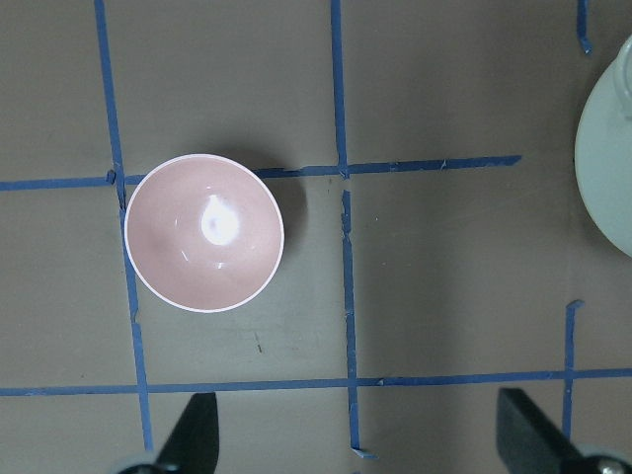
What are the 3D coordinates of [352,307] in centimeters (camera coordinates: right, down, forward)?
(3.5, 7.9, 50.4)

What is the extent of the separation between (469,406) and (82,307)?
0.451m

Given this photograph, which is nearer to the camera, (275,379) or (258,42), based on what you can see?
(258,42)

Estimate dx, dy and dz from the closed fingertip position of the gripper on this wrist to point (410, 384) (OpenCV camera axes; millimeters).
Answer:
(90, 109, 354)

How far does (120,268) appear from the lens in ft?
1.657

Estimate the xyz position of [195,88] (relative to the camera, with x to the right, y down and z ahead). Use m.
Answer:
(-0.130, -0.153, 0.474)

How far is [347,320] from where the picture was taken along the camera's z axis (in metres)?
0.506

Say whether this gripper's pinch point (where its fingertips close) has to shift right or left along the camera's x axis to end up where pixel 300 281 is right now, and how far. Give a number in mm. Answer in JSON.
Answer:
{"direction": "left", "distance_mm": 33}

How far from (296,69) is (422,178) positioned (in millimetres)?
172

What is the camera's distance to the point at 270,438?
53.0 cm

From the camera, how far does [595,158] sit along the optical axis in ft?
1.498

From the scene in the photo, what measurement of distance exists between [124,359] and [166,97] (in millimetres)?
297

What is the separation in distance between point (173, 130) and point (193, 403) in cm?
39.7

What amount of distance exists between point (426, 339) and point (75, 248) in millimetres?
400

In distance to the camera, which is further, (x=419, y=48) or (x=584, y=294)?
(x=584, y=294)

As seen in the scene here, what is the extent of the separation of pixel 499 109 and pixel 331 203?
197 mm

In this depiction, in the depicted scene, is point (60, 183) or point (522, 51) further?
point (60, 183)

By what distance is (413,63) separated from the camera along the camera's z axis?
464mm

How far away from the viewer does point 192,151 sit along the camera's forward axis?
48.4 centimetres

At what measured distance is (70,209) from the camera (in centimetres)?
49.7

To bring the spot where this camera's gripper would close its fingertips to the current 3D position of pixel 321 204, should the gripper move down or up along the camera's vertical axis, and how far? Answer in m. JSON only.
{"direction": "up", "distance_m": 0.092}

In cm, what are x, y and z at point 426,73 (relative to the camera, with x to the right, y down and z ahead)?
(10.8, -16.6, 46.5)

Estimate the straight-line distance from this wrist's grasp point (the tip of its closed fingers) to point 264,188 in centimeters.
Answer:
29.0

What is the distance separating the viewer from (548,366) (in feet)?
1.662

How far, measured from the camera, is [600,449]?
0.519m
